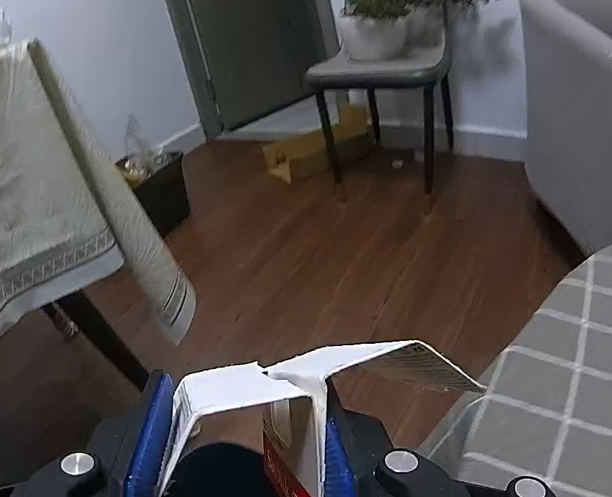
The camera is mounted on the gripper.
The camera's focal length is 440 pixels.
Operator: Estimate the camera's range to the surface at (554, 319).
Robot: 21.1 centimetres, roughly.
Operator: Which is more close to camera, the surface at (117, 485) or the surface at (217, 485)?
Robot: The surface at (117, 485) is closer to the camera.
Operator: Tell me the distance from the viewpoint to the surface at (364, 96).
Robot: Roughly 169.4 centimetres.
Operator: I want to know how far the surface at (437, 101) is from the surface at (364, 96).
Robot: It comes to 30.4 centimetres.
